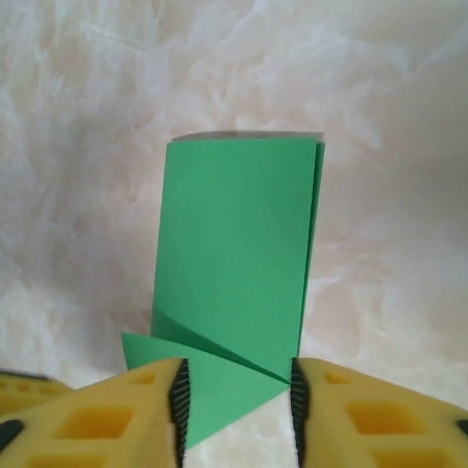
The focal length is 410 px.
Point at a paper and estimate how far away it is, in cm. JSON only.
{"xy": [239, 196], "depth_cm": 18.5}
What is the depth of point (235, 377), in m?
0.183
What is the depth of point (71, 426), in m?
0.067
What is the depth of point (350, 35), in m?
0.149
